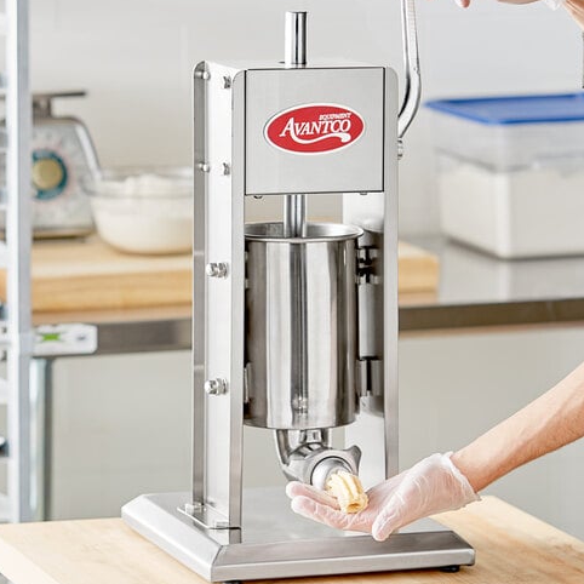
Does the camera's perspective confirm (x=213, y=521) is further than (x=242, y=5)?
No

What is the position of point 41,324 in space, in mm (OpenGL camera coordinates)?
(-430, -55, -4899)

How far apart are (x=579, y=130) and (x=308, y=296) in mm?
2848

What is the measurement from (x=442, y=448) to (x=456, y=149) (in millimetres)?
731

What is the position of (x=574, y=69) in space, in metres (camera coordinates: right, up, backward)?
(0.60, 0.47, -6.06)

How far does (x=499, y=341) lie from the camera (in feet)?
20.4

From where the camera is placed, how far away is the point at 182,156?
18.4ft

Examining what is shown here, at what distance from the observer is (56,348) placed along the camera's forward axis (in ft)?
15.9

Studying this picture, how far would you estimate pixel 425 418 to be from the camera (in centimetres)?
615

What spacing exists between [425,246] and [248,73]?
302 centimetres

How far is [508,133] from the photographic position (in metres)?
5.54

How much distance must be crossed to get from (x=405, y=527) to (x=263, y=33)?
2.73 metres

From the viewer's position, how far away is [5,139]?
15.6ft

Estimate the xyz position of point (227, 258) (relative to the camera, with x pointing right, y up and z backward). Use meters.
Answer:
(-0.07, 0.03, -2.88)

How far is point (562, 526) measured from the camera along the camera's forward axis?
6226mm

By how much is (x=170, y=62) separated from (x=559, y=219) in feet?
2.75

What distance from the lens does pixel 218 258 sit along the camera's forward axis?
2918 mm

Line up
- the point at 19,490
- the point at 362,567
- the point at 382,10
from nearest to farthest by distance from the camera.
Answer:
the point at 362,567, the point at 19,490, the point at 382,10

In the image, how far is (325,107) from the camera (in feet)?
9.26

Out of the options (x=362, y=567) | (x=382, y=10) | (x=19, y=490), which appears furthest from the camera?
(x=382, y=10)

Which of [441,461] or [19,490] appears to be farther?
[19,490]

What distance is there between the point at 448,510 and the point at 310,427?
6.7 inches

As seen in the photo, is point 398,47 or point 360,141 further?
point 398,47
